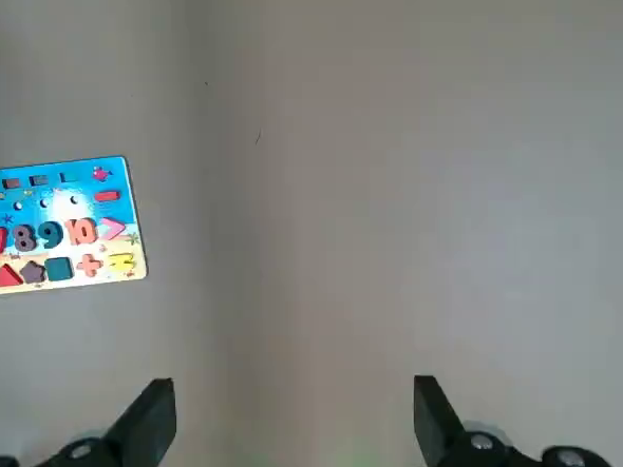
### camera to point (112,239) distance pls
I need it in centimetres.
Roughly 59.6 centimetres.

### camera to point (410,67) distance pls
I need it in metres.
That's 0.544 metres.

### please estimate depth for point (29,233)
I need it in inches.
23.5 inches from the camera.

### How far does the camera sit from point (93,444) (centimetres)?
Roughly 10.2 centimetres from the viewpoint.

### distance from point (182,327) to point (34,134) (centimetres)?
Roughly 34.3 centimetres.

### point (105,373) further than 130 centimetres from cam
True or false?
false

